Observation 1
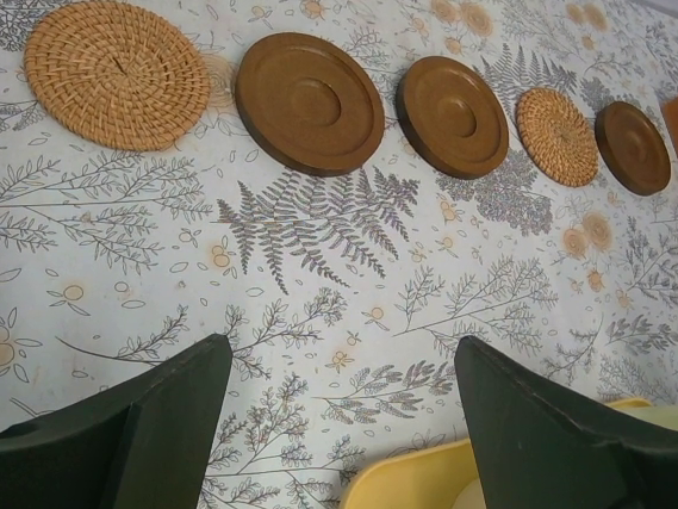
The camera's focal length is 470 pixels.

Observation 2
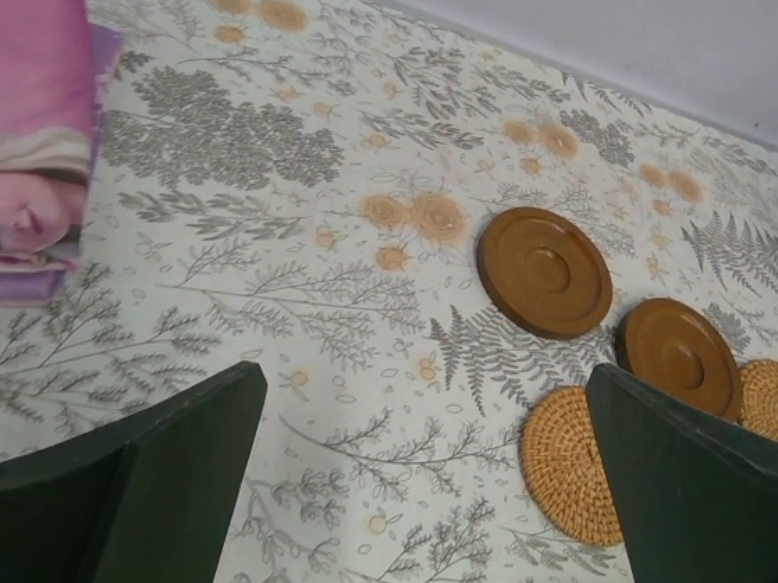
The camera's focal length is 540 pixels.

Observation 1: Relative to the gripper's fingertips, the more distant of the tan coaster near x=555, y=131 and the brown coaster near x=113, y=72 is the tan coaster.
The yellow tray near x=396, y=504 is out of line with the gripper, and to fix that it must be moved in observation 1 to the left.
